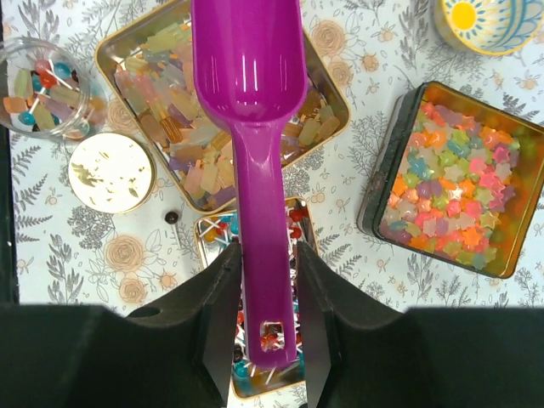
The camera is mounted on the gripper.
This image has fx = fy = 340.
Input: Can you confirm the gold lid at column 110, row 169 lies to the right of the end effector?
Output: no
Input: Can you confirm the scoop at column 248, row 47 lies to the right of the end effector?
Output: no
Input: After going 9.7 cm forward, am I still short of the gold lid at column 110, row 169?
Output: yes
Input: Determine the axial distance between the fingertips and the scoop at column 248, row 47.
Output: I'd say 10 cm.
